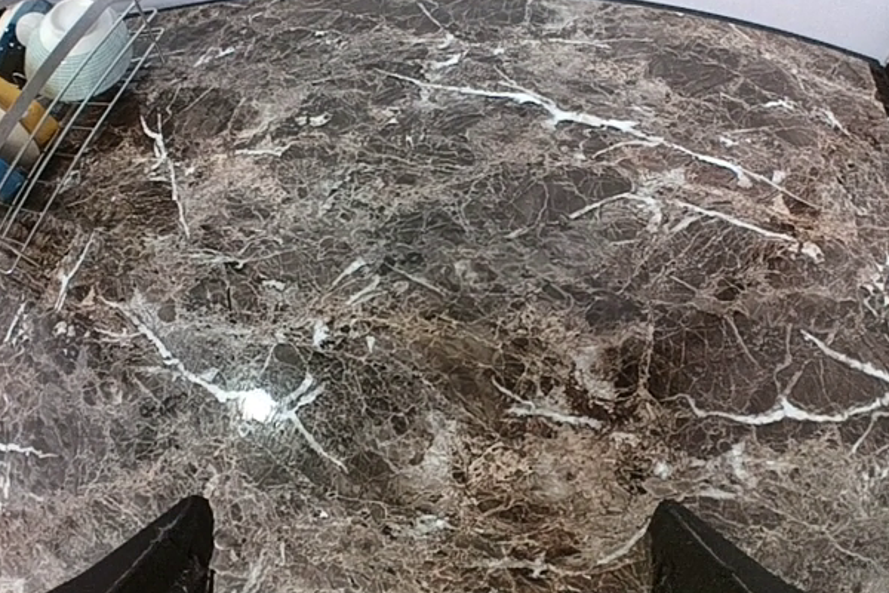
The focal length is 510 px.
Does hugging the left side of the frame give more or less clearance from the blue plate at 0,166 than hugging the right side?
less
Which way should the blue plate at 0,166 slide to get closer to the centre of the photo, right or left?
right
